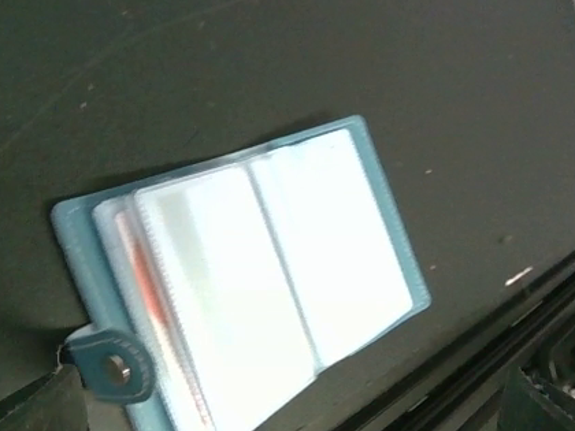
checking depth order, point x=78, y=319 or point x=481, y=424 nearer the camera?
point x=78, y=319

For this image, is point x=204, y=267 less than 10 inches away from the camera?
yes

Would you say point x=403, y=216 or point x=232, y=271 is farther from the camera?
point x=403, y=216

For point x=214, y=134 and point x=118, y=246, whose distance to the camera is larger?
point x=214, y=134

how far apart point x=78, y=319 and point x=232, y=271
2 inches

